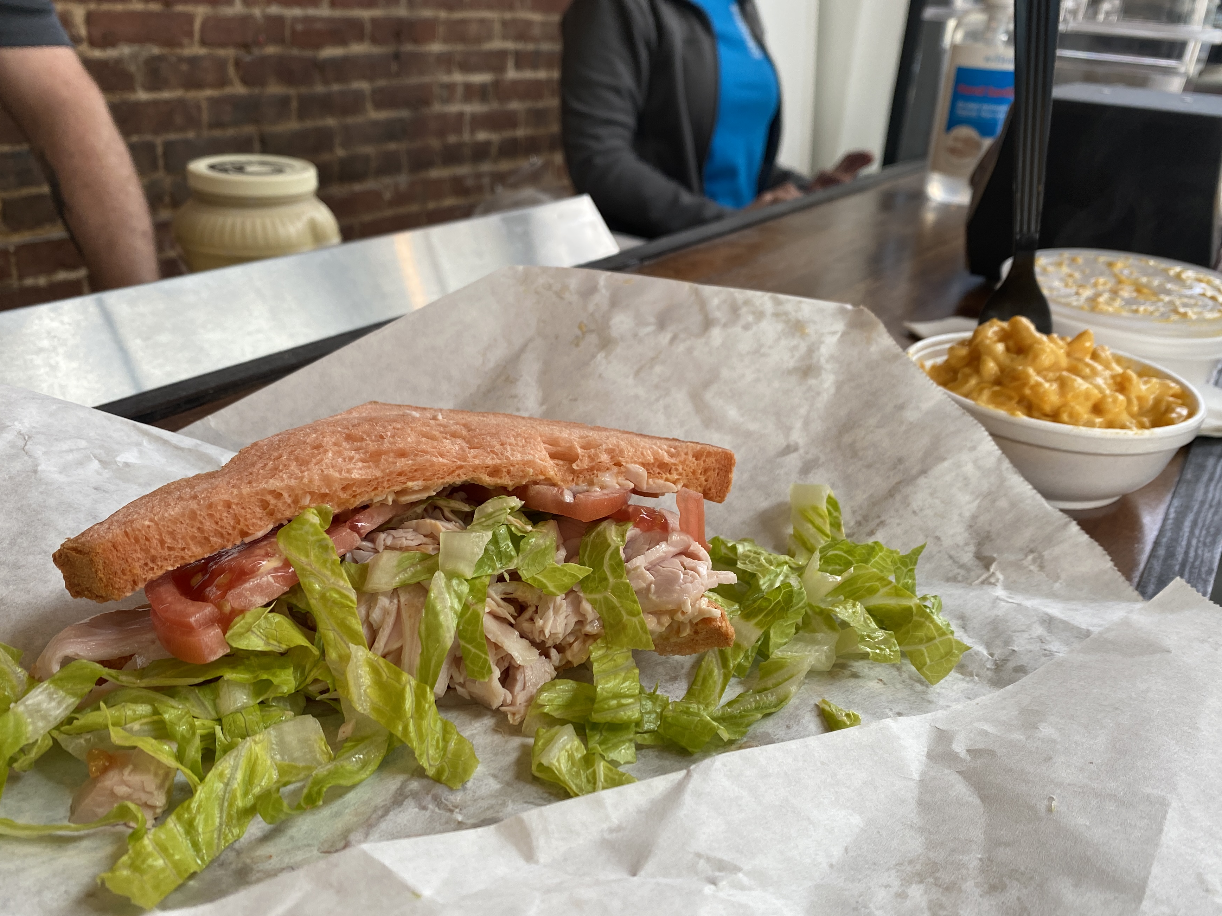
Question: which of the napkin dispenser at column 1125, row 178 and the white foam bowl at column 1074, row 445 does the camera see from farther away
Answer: napkin dispenser

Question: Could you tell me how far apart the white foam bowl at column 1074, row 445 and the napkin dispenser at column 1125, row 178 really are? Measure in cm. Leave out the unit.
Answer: 33.9

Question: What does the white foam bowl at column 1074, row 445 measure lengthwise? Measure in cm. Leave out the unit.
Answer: 11.1

